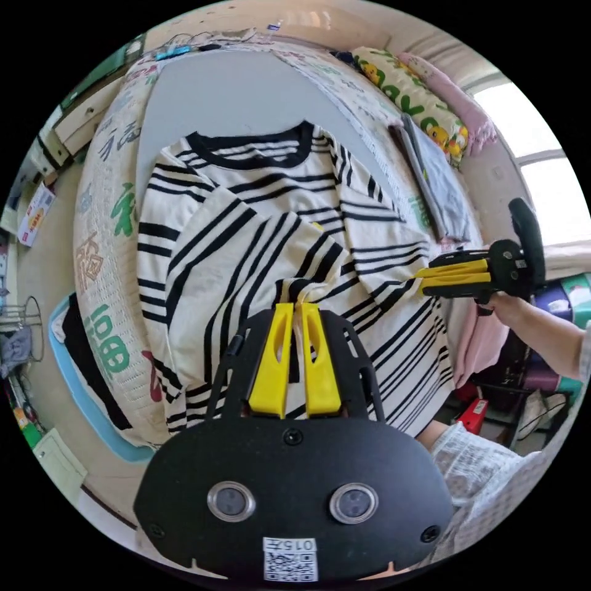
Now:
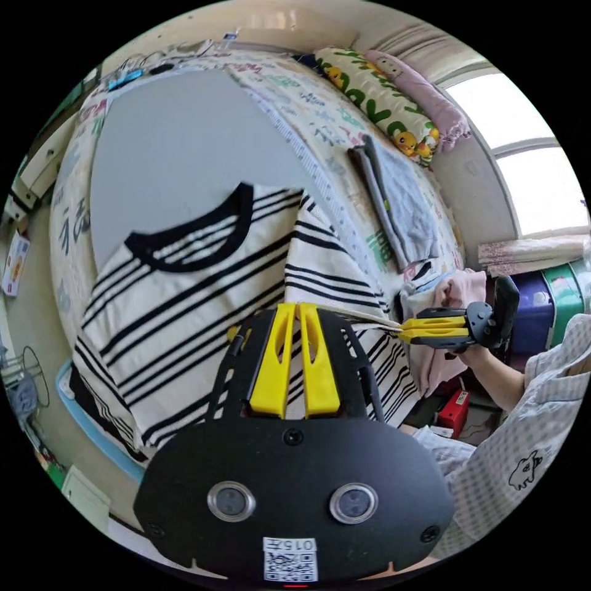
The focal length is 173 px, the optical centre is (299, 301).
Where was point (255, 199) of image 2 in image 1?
[313, 136]
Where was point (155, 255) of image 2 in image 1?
[213, 152]
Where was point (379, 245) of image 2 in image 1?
[419, 210]
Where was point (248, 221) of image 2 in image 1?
[307, 149]
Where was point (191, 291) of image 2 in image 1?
[249, 187]
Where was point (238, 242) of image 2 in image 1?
[298, 160]
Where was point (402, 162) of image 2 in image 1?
[436, 148]
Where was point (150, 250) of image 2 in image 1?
[208, 148]
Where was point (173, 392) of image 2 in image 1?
[192, 297]
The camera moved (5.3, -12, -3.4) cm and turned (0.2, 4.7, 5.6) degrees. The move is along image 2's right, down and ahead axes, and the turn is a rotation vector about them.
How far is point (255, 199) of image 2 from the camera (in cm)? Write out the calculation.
Same point in image 1: (313, 136)
Lens distortion: too large to triangulate
Depth ≈ 25.0 cm
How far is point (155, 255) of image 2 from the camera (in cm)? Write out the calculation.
Same point in image 1: (213, 152)
Lens distortion: too large to triangulate
Depth ≈ 18.6 cm
